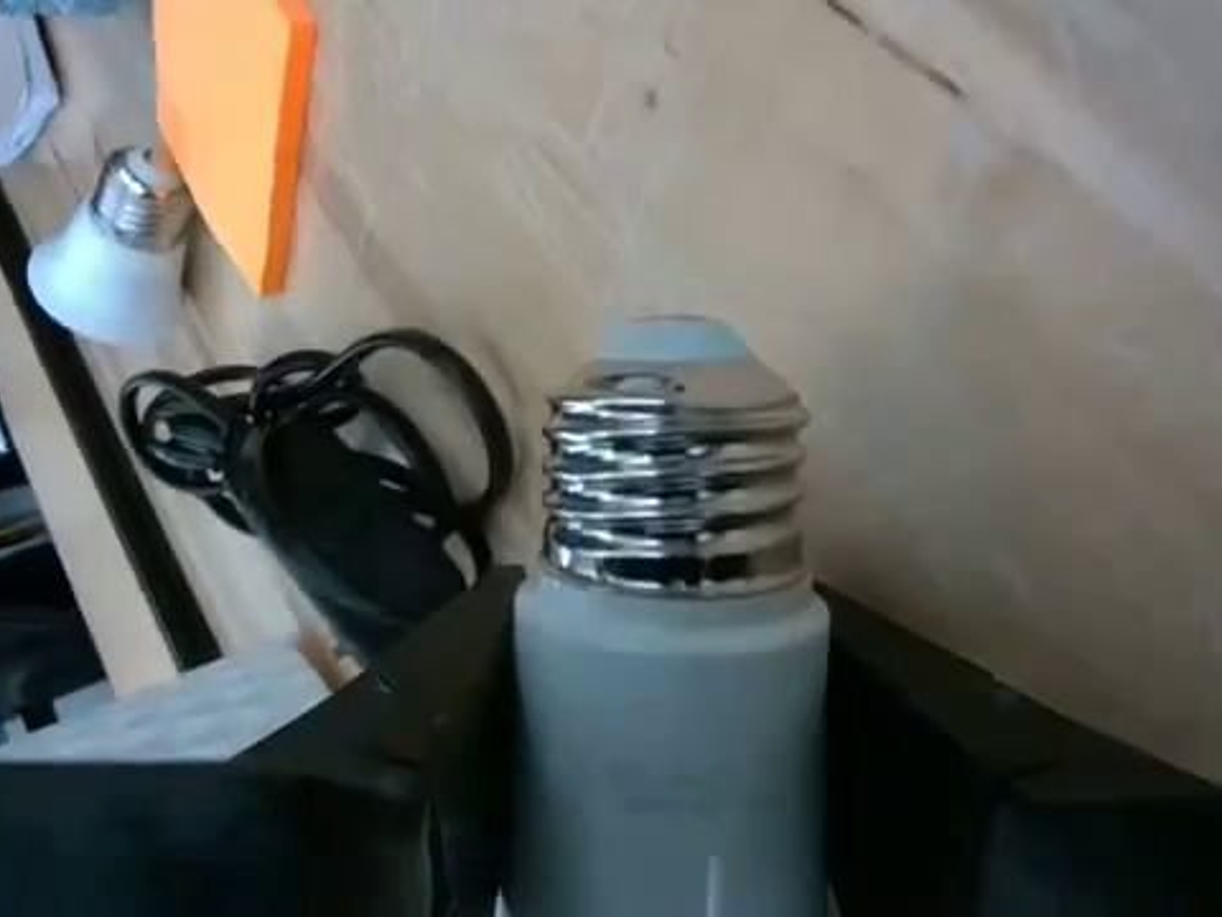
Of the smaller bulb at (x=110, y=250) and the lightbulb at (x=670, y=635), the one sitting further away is the smaller bulb.
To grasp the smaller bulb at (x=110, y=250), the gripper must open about 4.0 centimetres.
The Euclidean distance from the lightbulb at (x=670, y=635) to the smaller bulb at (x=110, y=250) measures 24.6 centimetres.
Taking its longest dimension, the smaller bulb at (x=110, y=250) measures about 6.3 centimetres.
